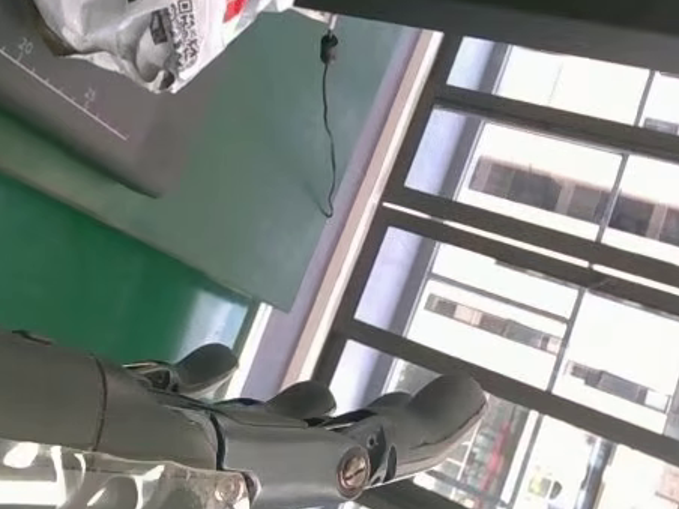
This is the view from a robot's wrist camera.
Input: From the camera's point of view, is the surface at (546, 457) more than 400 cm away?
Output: no
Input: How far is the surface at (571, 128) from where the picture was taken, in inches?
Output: The surface at (571, 128) sits about 101.1 in away.
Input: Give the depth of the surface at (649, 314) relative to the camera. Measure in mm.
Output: Depth: 2306 mm.
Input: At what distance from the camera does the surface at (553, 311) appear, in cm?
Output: 241.1 cm.
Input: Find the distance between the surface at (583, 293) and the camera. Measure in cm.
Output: Maybe 239.6 cm.
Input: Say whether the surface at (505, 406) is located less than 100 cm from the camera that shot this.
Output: no
